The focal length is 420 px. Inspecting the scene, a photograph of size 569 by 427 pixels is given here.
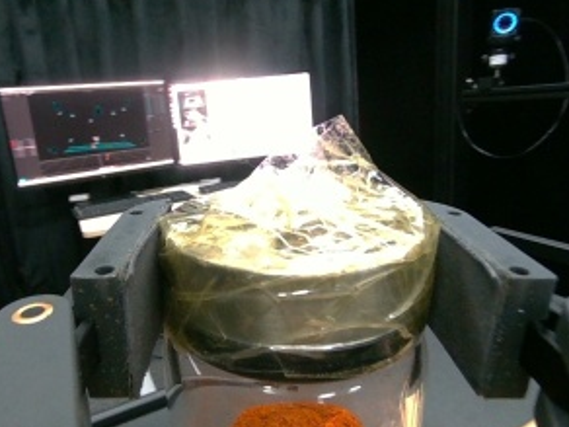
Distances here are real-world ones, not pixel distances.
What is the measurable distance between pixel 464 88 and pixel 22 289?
6.395ft

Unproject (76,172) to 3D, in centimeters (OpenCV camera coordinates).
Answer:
(-83.9, -16.6, 163.1)

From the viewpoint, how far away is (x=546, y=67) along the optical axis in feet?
4.40

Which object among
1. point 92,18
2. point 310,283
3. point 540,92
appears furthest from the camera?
point 92,18

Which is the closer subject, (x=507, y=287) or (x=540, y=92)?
(x=507, y=287)

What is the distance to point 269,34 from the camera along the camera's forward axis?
85.59 inches

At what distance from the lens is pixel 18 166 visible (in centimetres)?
151.2

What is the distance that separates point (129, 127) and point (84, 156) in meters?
0.22

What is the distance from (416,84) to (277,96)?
686mm

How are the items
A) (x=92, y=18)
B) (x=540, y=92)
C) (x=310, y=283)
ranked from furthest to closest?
(x=92, y=18) → (x=540, y=92) → (x=310, y=283)

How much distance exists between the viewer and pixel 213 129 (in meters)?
1.89

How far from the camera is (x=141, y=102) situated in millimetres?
1738

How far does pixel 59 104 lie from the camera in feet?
5.13

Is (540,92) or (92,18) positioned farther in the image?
(92,18)

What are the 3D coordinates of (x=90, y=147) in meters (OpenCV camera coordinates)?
(-0.791, -0.271, 1.649)

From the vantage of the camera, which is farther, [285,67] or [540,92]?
[285,67]

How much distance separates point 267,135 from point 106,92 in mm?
736

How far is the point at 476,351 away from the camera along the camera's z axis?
80 mm

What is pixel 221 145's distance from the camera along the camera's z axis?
191.7 cm

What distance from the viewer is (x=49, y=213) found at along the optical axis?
177.1 cm

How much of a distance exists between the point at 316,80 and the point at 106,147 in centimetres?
122.5

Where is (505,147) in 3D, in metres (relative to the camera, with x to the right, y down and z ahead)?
(0.705, -0.214, 1.418)
